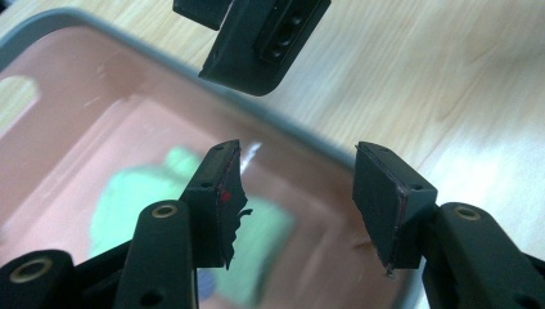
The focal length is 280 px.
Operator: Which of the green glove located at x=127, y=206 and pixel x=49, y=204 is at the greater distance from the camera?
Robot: pixel x=49, y=204
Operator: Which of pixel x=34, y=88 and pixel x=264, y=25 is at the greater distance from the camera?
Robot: pixel x=34, y=88
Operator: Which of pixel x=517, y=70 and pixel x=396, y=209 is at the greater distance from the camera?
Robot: pixel x=517, y=70
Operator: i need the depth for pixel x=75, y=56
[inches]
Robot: 8.2
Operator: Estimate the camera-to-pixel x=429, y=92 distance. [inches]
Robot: 8.7
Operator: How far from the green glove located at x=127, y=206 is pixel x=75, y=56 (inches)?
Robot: 5.0
